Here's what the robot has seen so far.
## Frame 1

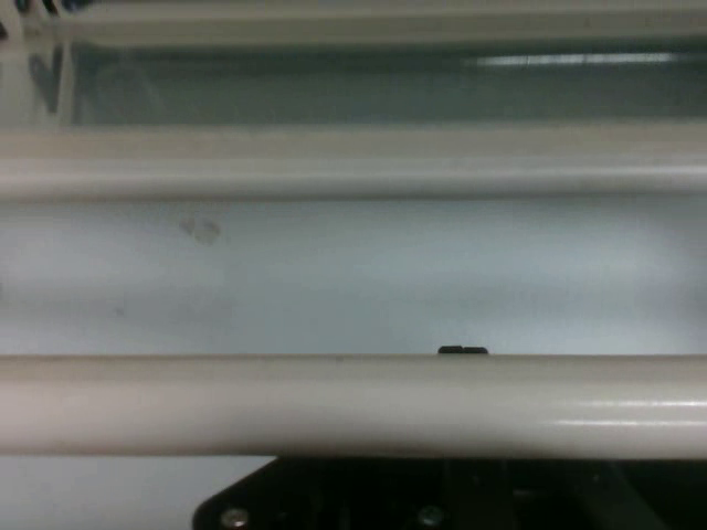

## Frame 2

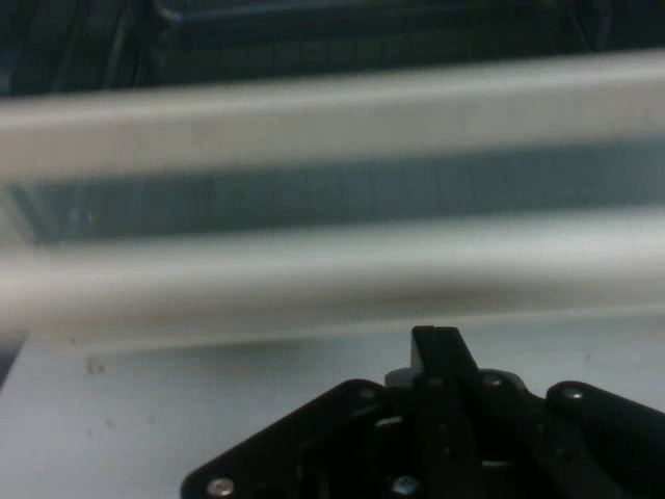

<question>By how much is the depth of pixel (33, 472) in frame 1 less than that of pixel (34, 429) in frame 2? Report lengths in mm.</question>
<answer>126 mm</answer>
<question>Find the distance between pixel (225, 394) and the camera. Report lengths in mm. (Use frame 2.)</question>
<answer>411 mm</answer>
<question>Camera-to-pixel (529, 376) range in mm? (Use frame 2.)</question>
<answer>407 mm</answer>
